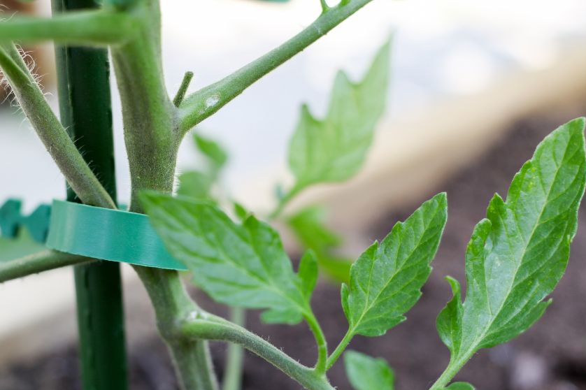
Input: What distance separates the surface at 123,26 from the camera? Give it in millimeters.
Output: Approx. 260 mm
Input: Of the surface at 97,272 and the green leaflet at 519,247, which is a longer way from the camera?
Output: The surface at 97,272
Input: Where along the depth axis is the surface at 565,185, counting from the camera? Give it in millimeters.
Output: Approx. 294 mm
Input: What's the length of the vector from the green leaflet at 519,247 to the green plastic plant tie at 68,229? Give it in millimeters.
Output: Approx. 114 mm
Input: What is the distance between the camera and the green plastic plant tie at 68,229? Give it in millimeters.
Output: Approx. 331 mm
Input: The surface at 551,210 is how far from the camera? Give it in millimeters.
Output: Approx. 295 mm
Input: What is the distance between the surface at 97,272 and the surface at 551,210, measured point to point? Give it in millimeters.
Output: Approx. 138 mm
